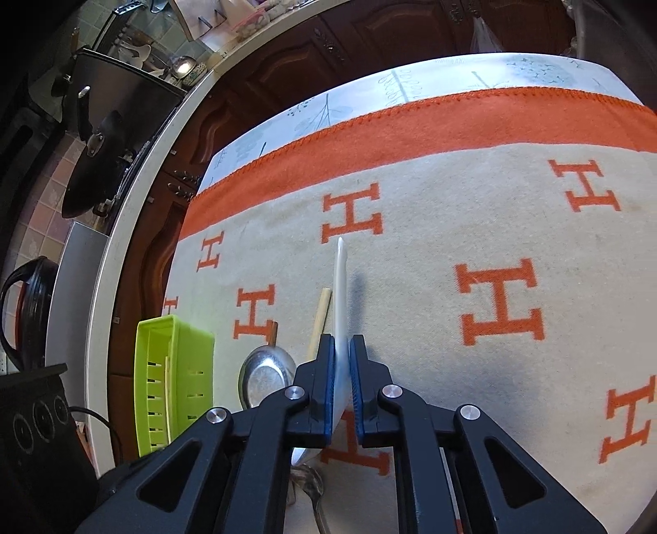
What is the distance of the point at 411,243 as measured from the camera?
148 millimetres

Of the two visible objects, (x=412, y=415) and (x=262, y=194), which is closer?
(x=412, y=415)

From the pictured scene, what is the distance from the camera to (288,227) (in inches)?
8.01

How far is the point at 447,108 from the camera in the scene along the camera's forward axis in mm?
163

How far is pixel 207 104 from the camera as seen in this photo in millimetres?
494

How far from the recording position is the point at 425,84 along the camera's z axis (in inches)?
7.47

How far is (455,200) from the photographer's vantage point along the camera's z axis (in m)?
0.141

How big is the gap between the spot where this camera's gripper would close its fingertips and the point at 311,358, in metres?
0.034

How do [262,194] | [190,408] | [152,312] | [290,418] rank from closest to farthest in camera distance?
[290,418] < [190,408] < [262,194] < [152,312]

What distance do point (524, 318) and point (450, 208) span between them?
0.259 feet

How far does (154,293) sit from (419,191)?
47.5 centimetres

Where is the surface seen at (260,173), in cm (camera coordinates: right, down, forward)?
(-9.0, -12.2, 25.5)

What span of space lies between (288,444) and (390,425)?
32 millimetres

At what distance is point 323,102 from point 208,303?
27.3 centimetres

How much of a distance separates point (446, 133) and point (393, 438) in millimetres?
198

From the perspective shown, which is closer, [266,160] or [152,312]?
[266,160]

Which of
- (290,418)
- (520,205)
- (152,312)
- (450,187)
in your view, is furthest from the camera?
(152,312)

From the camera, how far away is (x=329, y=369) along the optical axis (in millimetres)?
95

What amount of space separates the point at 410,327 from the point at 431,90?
0.225 m

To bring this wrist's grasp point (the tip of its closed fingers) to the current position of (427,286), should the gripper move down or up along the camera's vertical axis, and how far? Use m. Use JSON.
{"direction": "up", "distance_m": 0.034}

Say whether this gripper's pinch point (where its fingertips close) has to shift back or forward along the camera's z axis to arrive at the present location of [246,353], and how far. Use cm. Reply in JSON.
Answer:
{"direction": "forward", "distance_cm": 5.8}

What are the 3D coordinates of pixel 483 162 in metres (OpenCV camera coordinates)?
(0.098, -0.081, 0.137)

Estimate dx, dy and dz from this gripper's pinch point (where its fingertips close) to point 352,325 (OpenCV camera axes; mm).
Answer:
(6, -10, 22)

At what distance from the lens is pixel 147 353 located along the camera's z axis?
0.743 feet

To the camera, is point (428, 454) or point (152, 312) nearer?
point (428, 454)

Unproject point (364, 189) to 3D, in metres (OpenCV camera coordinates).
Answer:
(0.018, -0.068, 0.177)

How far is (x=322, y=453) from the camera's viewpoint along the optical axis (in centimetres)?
13.4
